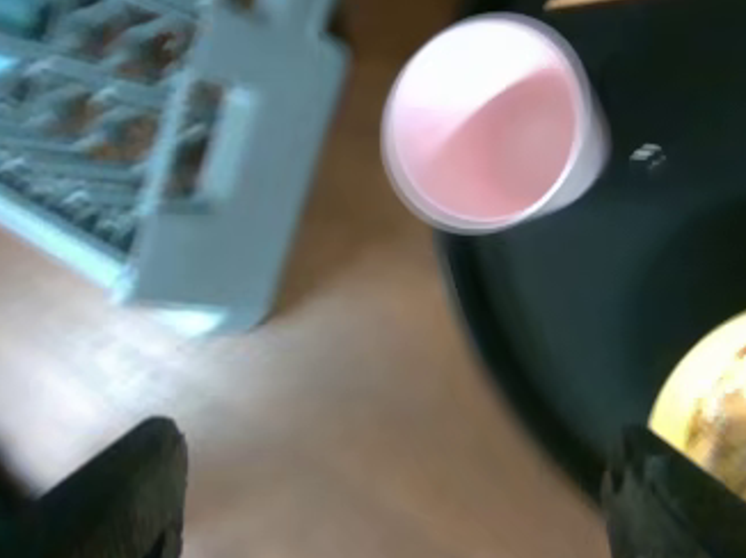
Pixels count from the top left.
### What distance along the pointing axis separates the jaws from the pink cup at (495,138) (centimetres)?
21.5

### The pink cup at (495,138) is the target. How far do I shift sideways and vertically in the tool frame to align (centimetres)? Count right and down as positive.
+4.2, +3.8

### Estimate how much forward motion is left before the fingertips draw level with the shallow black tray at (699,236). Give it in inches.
8.0

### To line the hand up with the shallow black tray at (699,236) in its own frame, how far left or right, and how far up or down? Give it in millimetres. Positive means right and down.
+129, +78

